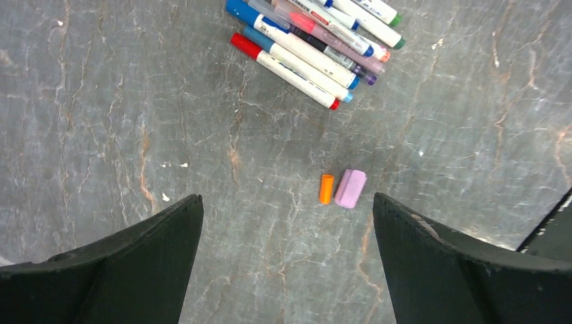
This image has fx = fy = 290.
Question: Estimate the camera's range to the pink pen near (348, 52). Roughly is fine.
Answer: 0.27 metres

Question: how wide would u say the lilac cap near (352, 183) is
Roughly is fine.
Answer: 0.02 metres

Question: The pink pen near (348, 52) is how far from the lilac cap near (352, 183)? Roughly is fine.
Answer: 0.13 metres

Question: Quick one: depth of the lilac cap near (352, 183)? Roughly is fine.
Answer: 0.30 metres

